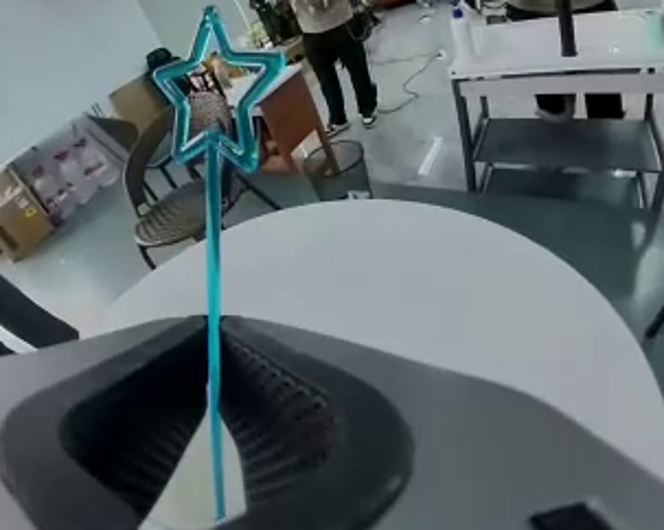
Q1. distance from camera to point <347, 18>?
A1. 1.85 meters

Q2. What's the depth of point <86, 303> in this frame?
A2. 1.65 meters

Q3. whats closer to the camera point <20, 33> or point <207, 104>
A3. Point <207, 104>

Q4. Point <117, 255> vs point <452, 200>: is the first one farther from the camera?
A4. Yes

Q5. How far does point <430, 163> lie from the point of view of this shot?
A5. 1.98 meters

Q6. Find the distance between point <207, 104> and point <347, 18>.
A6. 1.50 meters

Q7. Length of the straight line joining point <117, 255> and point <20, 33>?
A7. 2.78 meters

